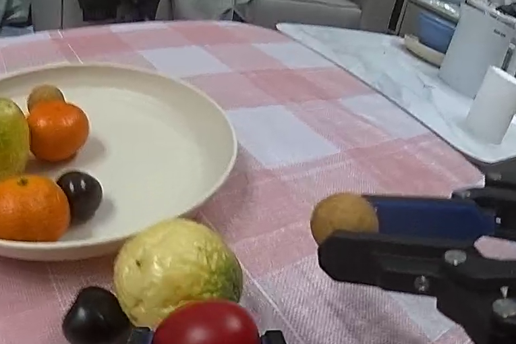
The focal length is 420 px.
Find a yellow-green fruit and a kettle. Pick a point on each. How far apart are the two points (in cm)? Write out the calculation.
Yellow-green fruit: pixel (178, 262), depth: about 13.9 cm
Kettle: pixel (485, 34), depth: about 69.1 cm
Gap across the image: about 77.9 cm
Depth gap = 69.1 - 13.9 = 55.2 cm
Distance = sqrt(gap across the image^2 + depth gap^2) = sqrt(77.9^2 + 55.2^2) = 95.5 cm
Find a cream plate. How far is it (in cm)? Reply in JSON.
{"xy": [159, 150], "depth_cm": 26.3}
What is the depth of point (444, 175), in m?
0.307
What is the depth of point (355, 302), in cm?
19.7
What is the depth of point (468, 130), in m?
0.631
